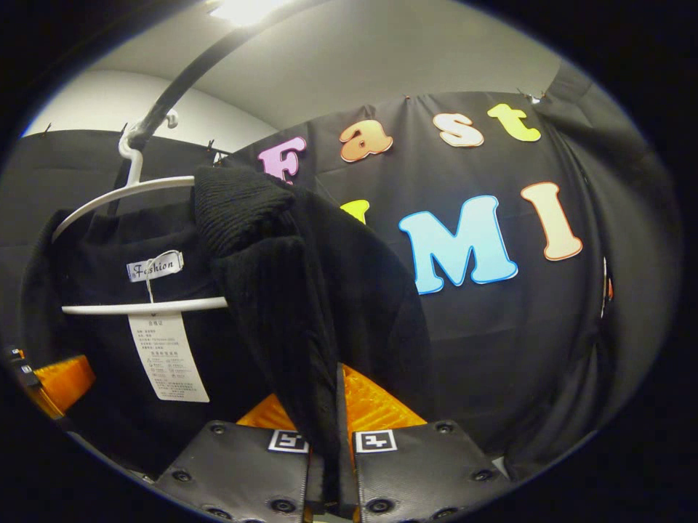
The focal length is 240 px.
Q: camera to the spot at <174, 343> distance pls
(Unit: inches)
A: It's 4.5 inches away.
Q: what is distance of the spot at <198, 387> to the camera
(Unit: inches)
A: It's 4.6 inches away.
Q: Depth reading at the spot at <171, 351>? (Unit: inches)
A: 4.4 inches from the camera.
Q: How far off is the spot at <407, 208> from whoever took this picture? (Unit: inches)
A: 29.2 inches, roughly.
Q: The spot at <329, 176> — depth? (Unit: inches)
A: Close to 34.9 inches.
